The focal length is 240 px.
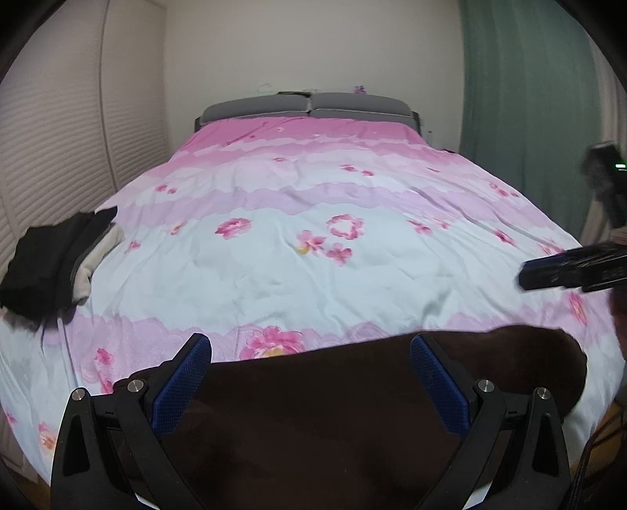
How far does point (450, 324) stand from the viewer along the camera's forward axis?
0.934ft

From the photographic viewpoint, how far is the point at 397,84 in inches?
65.52

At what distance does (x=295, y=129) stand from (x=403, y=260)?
1.264 metres

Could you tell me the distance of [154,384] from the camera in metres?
0.064

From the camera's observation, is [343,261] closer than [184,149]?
Yes

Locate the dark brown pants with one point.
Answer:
(333,412)

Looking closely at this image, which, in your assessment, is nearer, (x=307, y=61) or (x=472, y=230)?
(x=472, y=230)

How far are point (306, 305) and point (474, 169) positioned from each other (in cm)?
95.4

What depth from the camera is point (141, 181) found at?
79.2 centimetres

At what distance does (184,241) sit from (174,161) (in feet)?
2.987

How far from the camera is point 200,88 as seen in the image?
1.630m

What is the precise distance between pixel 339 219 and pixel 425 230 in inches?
6.28

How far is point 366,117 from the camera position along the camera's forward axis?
159.4 centimetres

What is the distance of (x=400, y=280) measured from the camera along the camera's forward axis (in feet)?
1.088

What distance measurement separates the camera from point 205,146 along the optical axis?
119.5cm

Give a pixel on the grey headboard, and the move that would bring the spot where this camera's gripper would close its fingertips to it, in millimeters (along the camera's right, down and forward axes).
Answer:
[310, 104], offset (-2, -1362, 1526)

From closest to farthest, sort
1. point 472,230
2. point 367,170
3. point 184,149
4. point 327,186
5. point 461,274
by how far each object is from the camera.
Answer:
point 461,274 < point 472,230 < point 327,186 < point 367,170 < point 184,149

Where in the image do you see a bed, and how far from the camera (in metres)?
[274, 267], 0.357 metres

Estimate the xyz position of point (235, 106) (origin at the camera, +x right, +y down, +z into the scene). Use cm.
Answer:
(-61.4, -130.8, 158.8)

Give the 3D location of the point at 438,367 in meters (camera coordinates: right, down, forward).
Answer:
(0.053, 0.041, 0.083)
